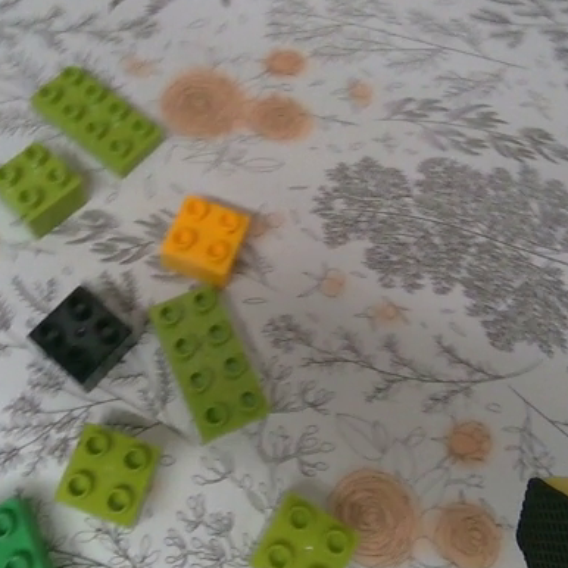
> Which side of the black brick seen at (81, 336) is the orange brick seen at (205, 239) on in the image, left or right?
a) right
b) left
a
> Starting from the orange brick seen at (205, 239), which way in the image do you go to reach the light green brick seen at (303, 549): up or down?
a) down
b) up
a
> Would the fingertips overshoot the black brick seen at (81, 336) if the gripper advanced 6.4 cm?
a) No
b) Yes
a
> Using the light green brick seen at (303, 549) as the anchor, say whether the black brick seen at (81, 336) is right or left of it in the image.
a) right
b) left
b
